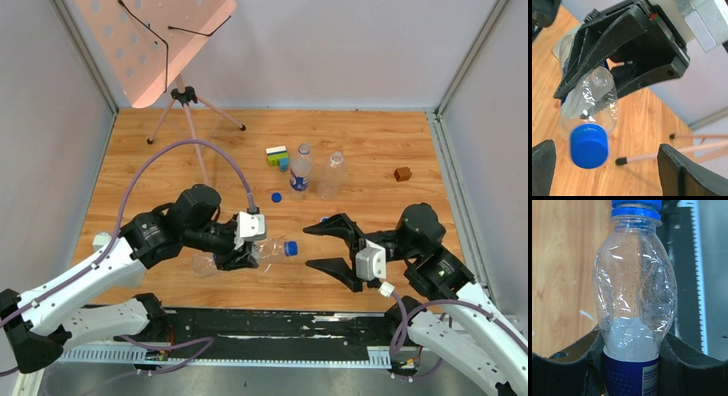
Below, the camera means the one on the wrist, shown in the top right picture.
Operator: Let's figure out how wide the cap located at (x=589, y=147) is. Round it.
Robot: 3 centimetres
